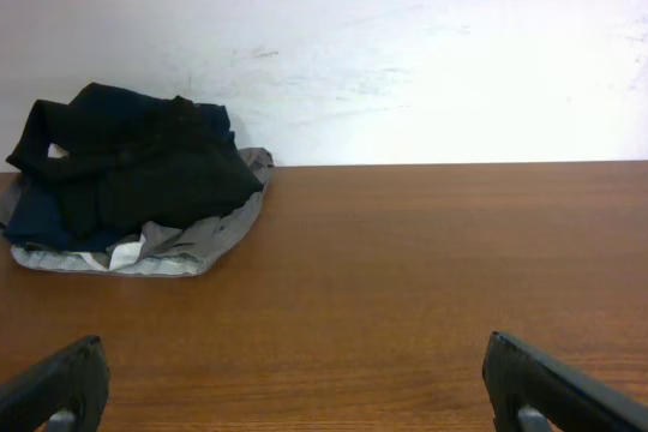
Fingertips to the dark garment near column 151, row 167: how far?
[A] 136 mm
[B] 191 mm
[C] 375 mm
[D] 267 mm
C
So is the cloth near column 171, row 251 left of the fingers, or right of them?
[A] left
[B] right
A
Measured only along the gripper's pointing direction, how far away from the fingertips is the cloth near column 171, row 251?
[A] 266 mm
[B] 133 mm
A
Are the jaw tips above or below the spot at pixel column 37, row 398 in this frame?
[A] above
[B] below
A
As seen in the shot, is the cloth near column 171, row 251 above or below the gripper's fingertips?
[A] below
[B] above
B
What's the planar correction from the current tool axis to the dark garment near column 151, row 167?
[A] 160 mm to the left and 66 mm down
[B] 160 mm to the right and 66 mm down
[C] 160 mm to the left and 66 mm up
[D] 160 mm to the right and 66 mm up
A
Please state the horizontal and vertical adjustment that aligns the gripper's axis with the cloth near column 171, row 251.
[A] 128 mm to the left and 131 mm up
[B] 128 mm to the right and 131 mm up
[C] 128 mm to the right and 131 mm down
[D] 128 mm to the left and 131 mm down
D
